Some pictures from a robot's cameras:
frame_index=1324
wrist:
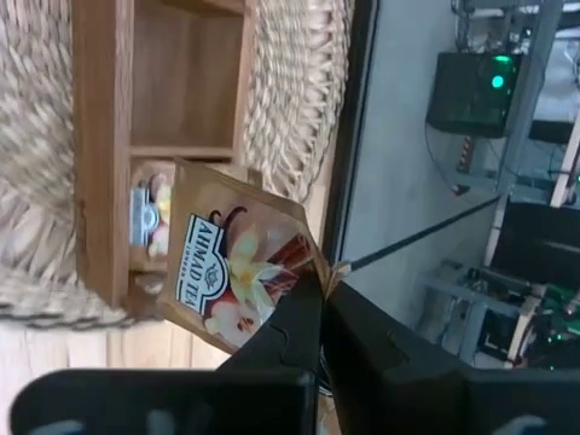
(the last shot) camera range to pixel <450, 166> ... 3.00 m.
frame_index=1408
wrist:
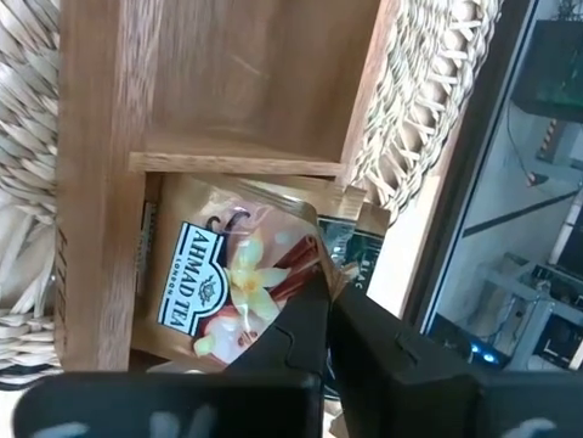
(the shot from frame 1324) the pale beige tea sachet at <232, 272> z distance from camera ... 0.12 m.
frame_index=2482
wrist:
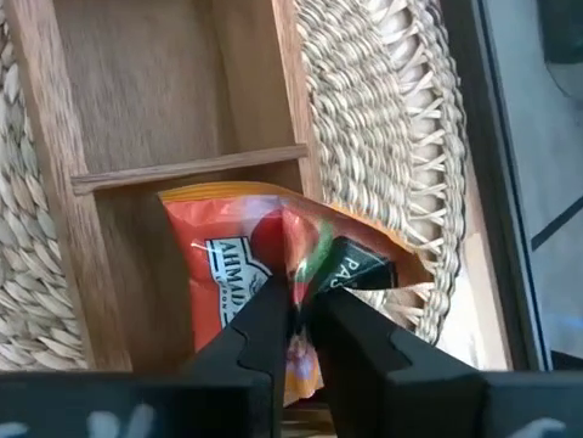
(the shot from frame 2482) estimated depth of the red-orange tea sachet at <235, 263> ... 0.10 m.
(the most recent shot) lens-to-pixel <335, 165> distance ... 0.21 m.
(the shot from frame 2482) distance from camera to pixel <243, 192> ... 0.10 m.
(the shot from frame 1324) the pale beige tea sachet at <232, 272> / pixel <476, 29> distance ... 2.99 m.
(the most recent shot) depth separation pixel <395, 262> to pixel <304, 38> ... 0.10 m.
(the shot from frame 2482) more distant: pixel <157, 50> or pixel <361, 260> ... Pixel <157, 50>.
